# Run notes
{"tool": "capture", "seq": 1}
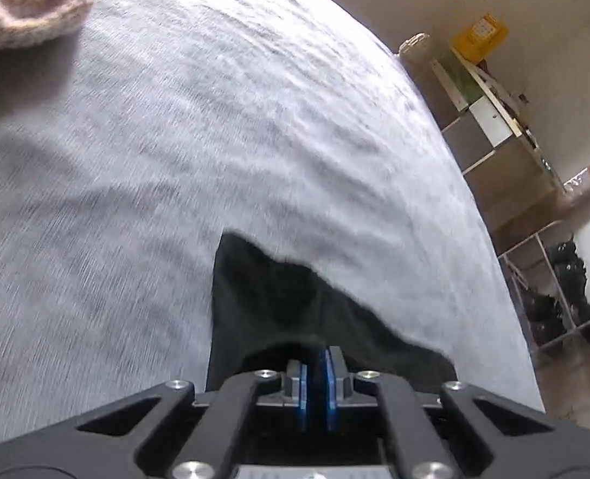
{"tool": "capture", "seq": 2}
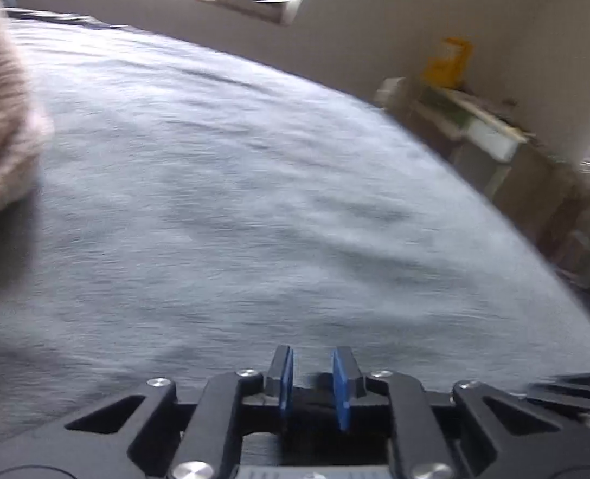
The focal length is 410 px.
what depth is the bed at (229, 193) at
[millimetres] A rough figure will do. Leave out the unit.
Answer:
387
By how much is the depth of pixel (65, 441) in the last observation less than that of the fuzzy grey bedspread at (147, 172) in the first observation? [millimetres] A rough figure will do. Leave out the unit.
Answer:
204
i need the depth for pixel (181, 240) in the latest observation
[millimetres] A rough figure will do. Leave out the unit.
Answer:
297
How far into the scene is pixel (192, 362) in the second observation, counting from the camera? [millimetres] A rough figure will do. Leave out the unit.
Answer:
210
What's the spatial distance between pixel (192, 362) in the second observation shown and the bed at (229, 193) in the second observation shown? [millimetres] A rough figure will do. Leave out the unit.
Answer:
209
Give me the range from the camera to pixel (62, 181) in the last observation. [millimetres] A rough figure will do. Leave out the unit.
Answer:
296
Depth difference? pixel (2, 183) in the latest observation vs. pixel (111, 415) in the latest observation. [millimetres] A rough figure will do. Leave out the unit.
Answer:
131
